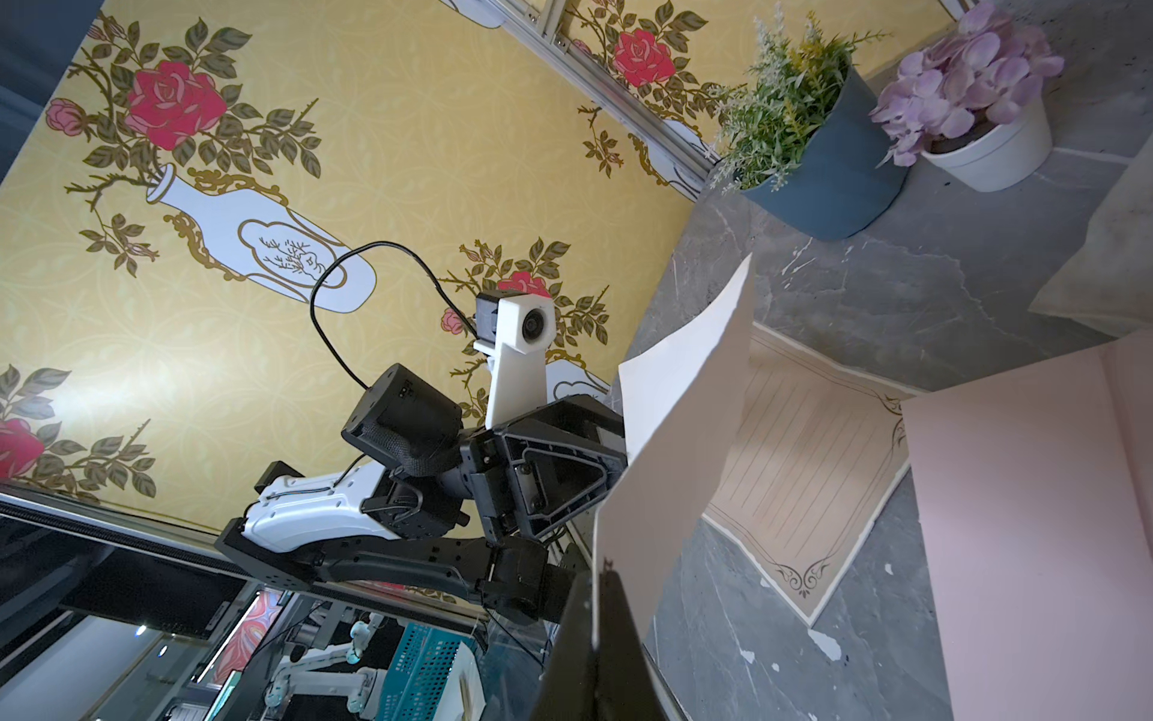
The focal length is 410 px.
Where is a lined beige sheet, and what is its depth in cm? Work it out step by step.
Position in the image: (818, 456)
Opposite edges: (759, 567), (842, 367)
Span in the image = sqrt((842 - 759)^2 + (567 - 367)^2) = 217 px
Real span ≈ 18.3 cm
Distance from the camera = focal length * real span / span in the image = 410 * 18.3 / 217 = 34.6 cm
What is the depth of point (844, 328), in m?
0.389
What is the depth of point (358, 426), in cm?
29.2
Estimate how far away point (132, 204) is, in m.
0.586
